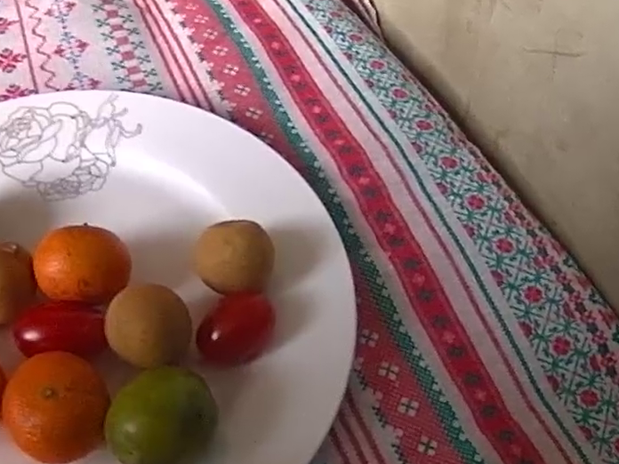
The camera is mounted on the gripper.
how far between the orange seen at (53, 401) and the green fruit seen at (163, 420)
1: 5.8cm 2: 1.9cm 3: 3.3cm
3
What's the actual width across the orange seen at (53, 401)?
3.2cm.
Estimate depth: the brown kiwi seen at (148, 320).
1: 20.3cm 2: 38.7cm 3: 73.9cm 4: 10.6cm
1
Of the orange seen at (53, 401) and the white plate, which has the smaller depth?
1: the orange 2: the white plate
1
